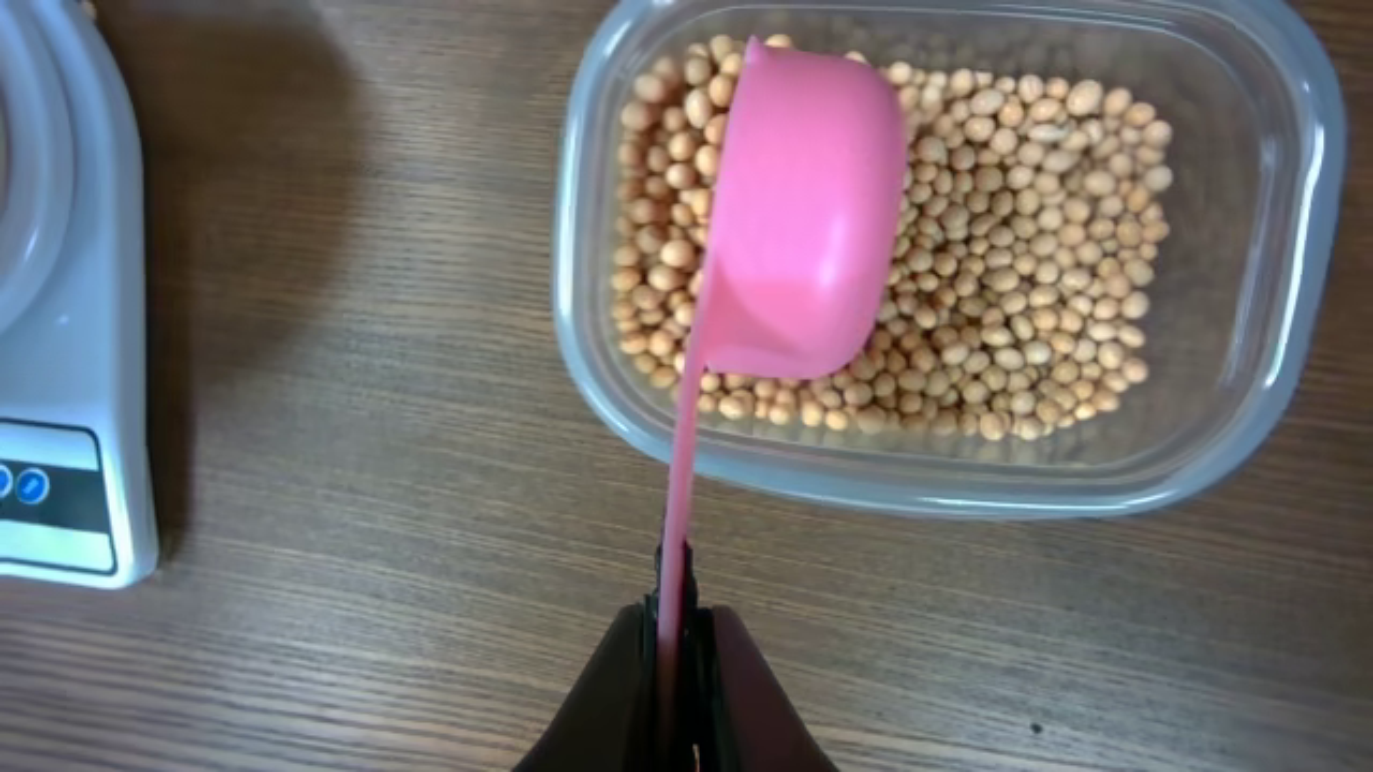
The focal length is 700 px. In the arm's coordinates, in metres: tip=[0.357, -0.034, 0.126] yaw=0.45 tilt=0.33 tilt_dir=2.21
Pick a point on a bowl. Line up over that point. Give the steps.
Bowl: pixel (1223, 61)
Where the gripper would land: (677, 640)
Error right in the image ≈ 0.110 m
Error up in the image ≈ 0.098 m
Image right, in the arm's axes = (cos(yaw), sin(yaw)) = (cos(0.45), sin(0.45)) = (0.900, 0.435)
Image up, in the arm's axes = (-sin(yaw), cos(yaw)) = (-0.435, 0.900)
Move = error right * image right + error up * image up = 0.110 * (0.900, 0.435) + 0.098 * (-0.435, 0.900) = (0.056, 0.136) m
New position = tip + move = (0.357, -0.034) + (0.056, 0.136) = (0.413, 0.102) m
Length of the move = sqrt(0.056^2 + 0.136^2) = 0.147 m
Lined up already (within 0.02 m)? 0.147 >= 0.02, so no
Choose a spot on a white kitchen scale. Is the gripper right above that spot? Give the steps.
White kitchen scale: pixel (78, 528)
Where the gripper would land: (677, 640)
Error right in the image ≈ -0.219 m
Error up in the image ≈ -0.032 m (measured parallel to the ground, though from here the point appears above the landing spot)
Image right, in the arm's axes = (cos(yaw), sin(yaw)) = (cos(0.45), sin(0.45)) = (0.900, 0.435)
Image up, in the arm's axes = (-sin(yaw), cos(yaw)) = (-0.435, 0.900)
Move = error right * image right + error up * image up = -0.219 * (0.900, 0.435) + (-0.032) * (-0.435, 0.900) = (-0.183, -0.124) m
New position = tip + move = (0.357, -0.034) + (-0.183, -0.124) = (0.174, -0.158) m
Length of the move = sqrt((-0.183)^2 + (-0.124)^2) = 0.221 m
Lined up (within 0.02 m)? 0.221 >= 0.02, so no
